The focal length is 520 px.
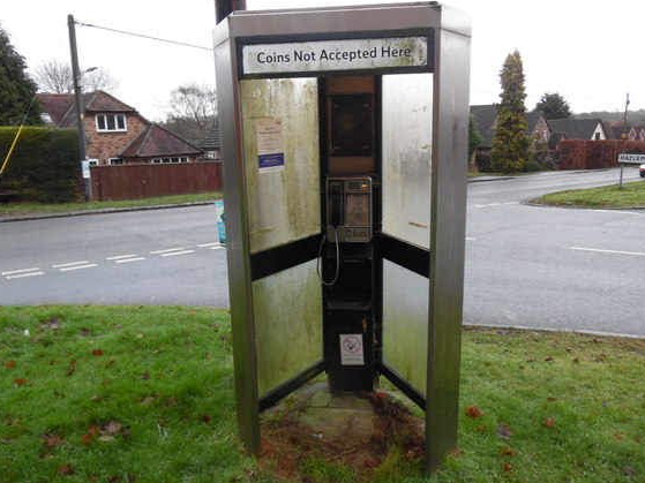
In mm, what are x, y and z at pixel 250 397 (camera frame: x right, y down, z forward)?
(-425, 926, 3089)

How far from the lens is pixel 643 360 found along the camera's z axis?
4634 mm

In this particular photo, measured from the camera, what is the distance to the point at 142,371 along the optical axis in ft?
13.9

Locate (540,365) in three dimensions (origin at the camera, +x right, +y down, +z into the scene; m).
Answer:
(1.89, 1.08, 4.47)

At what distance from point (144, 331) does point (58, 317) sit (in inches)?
50.0

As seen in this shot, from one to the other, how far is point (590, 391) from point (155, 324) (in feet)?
13.4

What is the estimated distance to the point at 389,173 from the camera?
11.8 ft

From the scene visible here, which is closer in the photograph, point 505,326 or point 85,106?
point 505,326

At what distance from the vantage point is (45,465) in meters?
3.09

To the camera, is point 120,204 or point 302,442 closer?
point 302,442

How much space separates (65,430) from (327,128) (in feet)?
8.83

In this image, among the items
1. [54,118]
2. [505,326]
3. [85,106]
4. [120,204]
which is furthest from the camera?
[54,118]

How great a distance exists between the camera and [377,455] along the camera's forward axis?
318cm

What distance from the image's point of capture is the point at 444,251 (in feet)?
9.30

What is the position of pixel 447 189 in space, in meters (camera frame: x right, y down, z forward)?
(0.67, -0.28, 2.75)

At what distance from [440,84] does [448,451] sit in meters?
2.12

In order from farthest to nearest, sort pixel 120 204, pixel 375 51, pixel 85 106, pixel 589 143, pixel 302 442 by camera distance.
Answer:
pixel 589 143, pixel 85 106, pixel 120 204, pixel 302 442, pixel 375 51

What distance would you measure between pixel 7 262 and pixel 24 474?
805 cm

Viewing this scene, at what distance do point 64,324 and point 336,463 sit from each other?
12.0 feet

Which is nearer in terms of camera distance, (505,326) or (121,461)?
(121,461)

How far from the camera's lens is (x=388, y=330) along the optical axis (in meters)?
3.83

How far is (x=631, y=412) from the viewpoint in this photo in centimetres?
365

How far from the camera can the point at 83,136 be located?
19525 millimetres
